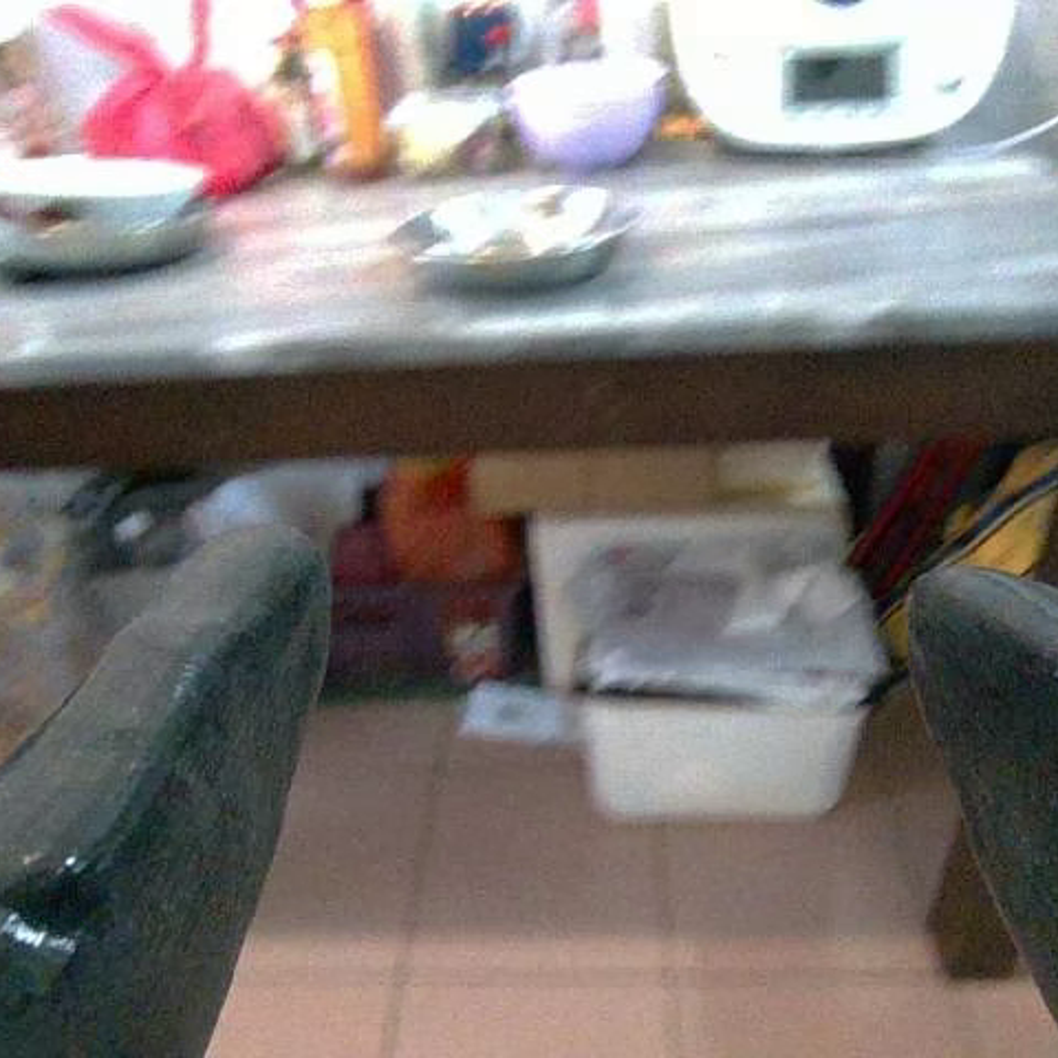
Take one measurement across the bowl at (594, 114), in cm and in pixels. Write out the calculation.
Physical size: about 13.6 cm
Endpoints: (516, 124), (663, 106)
Apparent size = sqrt((663 - 516)^2 + (124 - 106)^2) = 148 px
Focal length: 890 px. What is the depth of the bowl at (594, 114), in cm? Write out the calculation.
Distance from the camera = focal length * physical size / apparent size = 890 * 13.6 / 148 = 81.8 cm
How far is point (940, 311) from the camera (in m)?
0.484
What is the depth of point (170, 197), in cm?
63.2
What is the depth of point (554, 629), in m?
1.156
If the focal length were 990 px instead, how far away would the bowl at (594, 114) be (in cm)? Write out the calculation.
Distance from the camera = focal length * physical size / apparent size = 990 * 13.6 / 148 = 91.0 cm
